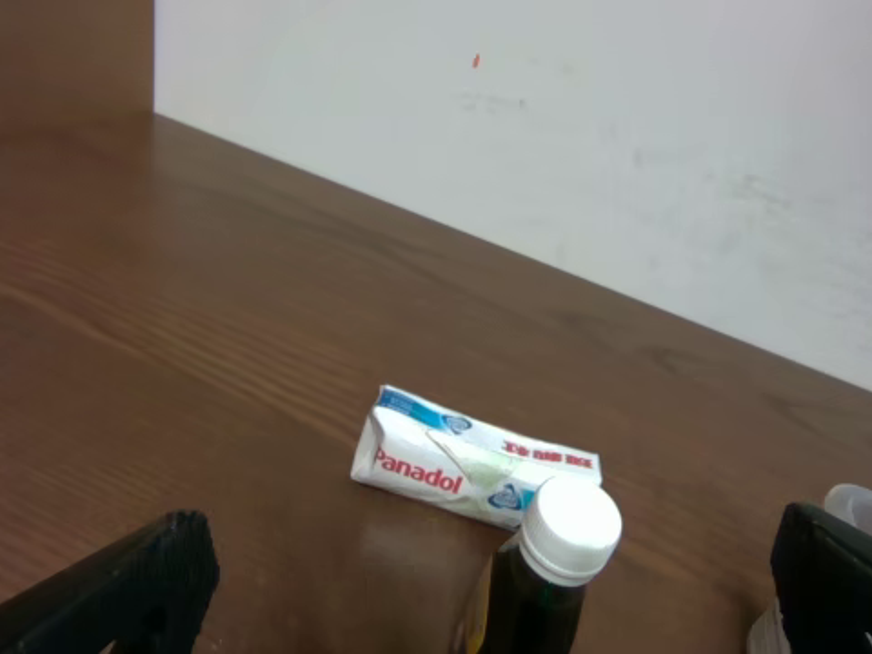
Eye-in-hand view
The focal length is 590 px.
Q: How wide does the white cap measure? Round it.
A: about 3 centimeters
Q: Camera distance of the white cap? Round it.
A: about 18 centimeters
